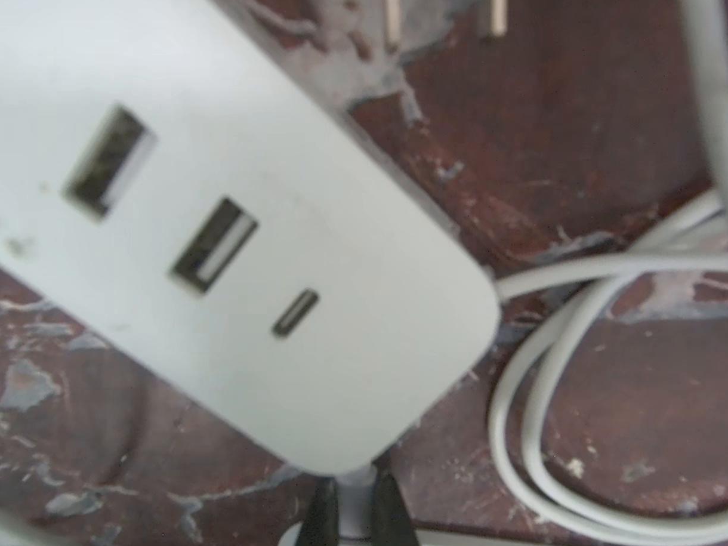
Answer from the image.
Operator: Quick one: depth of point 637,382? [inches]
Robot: 3.6
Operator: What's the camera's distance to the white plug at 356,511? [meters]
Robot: 0.098
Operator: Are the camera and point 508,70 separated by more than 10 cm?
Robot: Nope
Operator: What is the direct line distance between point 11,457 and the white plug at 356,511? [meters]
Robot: 0.080
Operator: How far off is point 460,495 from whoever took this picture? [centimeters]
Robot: 10.1
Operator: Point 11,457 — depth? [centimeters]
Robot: 9.0
